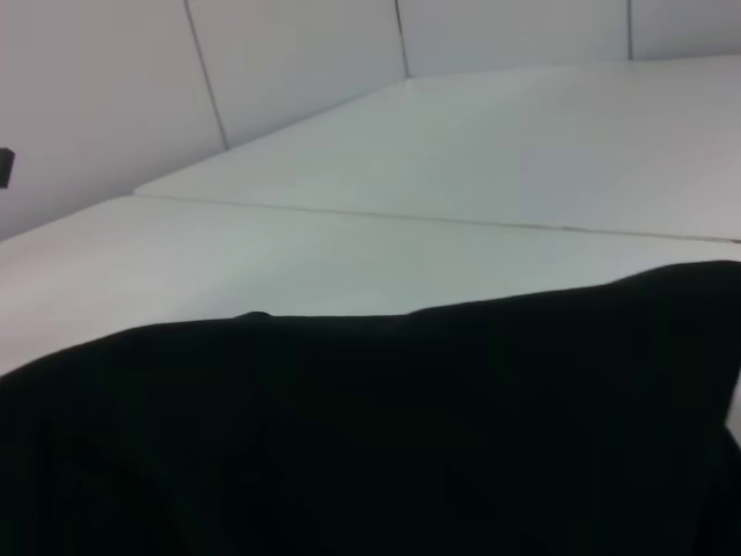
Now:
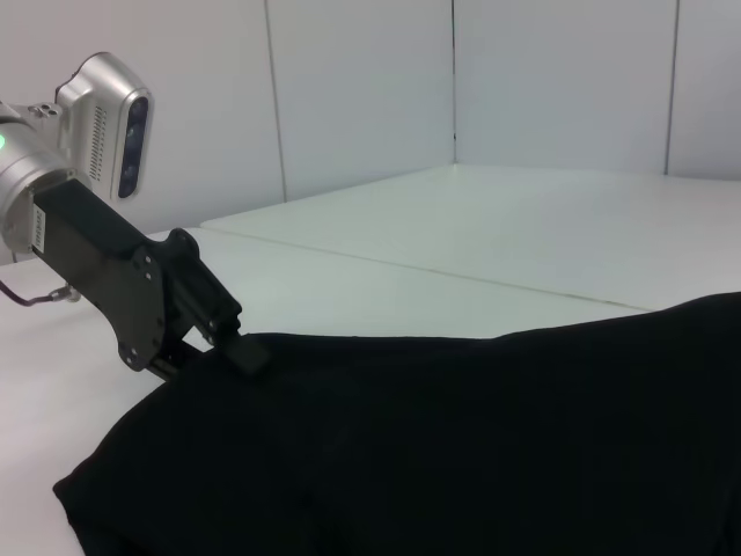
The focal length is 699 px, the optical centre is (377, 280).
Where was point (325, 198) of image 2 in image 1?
[269, 140]
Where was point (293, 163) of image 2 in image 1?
[228, 106]
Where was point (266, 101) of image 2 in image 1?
[185, 41]
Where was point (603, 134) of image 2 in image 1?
[560, 24]
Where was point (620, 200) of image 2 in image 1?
[582, 98]
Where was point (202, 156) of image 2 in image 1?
[123, 114]
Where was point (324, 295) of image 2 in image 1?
[258, 263]
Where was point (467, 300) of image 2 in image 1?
[413, 248]
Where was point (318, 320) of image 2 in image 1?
[248, 297]
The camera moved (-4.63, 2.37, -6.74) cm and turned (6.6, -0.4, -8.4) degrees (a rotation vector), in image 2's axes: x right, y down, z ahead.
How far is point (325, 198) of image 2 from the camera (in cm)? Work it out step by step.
Match in image 1: (269, 140)
Lens distortion: small
With the camera's turn undone = (269, 140) rotated by (-6.6, 0.4, 8.4) degrees = (291, 208)
Parallax in x = 291 - 325 = -34 px
Pixels from centre = 291 - 377 = -86 px
Depth = (focal length · move right - pixels from centre · move ahead) / parallax = (699 · (-4.63) - (-86) · (-6.74)) / (-34) = (-3236.37 - 579.64) / (-34) = -3816.01 / (-34) = 112.2 cm
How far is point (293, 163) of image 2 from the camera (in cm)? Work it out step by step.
Match in image 1: (228, 106)
Lens distortion: small
With the camera's turn undone = (228, 106) rotated by (-6.6, 0.4, 8.4) degrees = (257, 171)
Parallax in x = 257 - 293 = -36 px
Pixels from centre = 257 - 377 = -120 px
Depth = (focal length · move right - pixels from centre · move ahead) / parallax = (699 · (-4.63) - (-120) · (-6.74)) / (-36) = (-3236.37 - 808.8) / (-36) = -4045.17 / (-36) = 112.4 cm
